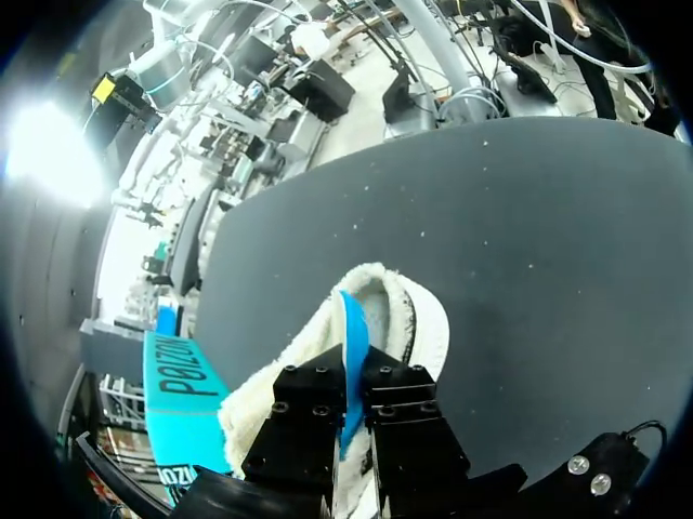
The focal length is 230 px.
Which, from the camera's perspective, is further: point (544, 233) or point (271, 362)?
point (271, 362)

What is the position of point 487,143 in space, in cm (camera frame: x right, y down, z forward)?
(11.5, -10.5, 15.1)

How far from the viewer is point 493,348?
116 mm

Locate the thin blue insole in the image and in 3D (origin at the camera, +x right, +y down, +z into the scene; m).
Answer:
[349, 346], at (-0.002, 0.036, 0.098)

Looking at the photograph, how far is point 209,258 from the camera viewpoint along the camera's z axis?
57.9cm

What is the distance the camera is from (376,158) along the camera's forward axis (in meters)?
0.232

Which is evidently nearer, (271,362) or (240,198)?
(271,362)

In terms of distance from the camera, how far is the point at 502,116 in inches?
24.66

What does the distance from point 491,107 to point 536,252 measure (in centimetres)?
87.9

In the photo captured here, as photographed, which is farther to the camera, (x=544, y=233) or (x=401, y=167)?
(x=401, y=167)

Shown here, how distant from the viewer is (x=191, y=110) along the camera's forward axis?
3.445ft

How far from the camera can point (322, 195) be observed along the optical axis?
0.906ft

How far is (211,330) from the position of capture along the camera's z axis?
41.8 cm

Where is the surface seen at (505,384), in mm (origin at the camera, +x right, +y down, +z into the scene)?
(93, 72, 103)

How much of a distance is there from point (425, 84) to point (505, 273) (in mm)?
798

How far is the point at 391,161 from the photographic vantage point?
8.50 inches

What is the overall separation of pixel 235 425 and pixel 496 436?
0.511ft

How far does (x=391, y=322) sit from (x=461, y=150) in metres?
0.159
